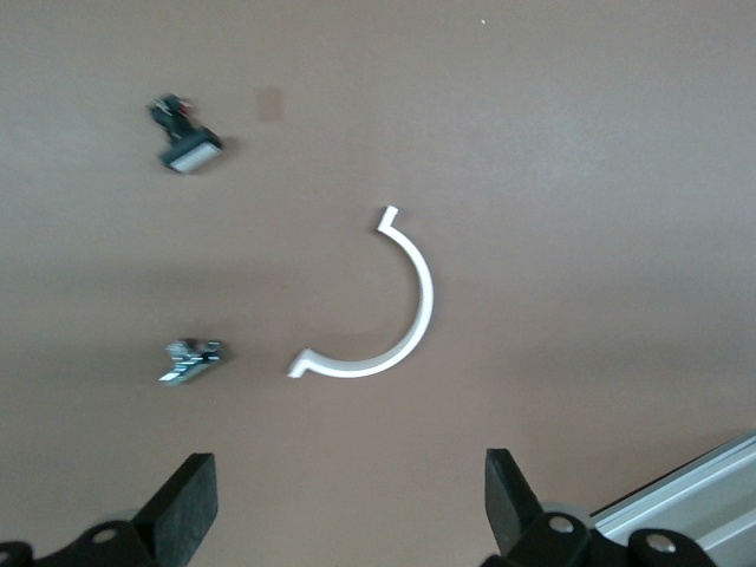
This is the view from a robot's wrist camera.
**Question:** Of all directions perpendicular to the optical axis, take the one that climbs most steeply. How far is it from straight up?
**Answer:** 79°

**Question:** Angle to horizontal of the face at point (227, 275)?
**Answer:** 0°

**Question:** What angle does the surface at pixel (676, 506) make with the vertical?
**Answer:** 80°

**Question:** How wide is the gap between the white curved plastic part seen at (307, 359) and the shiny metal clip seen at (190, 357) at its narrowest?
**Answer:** 0.068 m

